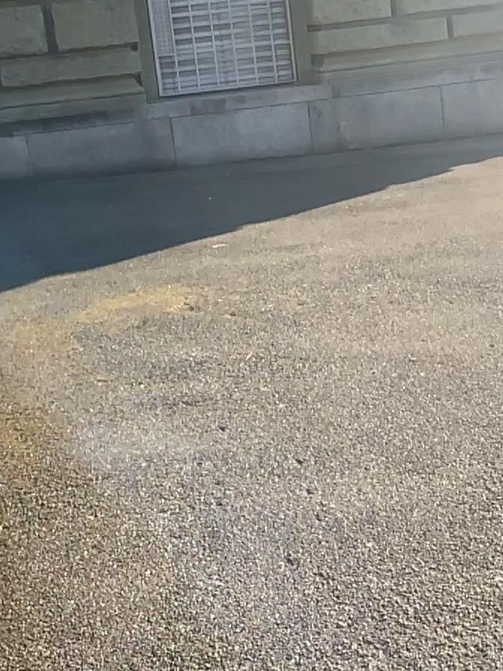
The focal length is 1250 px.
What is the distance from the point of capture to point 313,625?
2926 millimetres

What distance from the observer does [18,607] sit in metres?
3.16

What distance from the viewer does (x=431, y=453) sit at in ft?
12.5

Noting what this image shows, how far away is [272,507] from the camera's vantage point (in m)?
3.56

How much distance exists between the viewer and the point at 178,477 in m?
3.83
